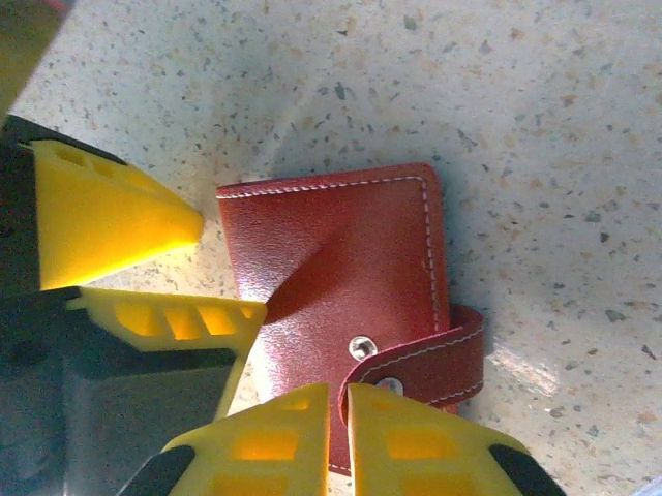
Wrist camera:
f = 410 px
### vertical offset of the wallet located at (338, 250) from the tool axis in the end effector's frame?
2.1cm up.

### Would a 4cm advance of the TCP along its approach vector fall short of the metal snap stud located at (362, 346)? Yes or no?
No.

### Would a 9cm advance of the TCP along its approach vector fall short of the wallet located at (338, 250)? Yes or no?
No.

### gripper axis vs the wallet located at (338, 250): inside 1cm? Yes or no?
No.

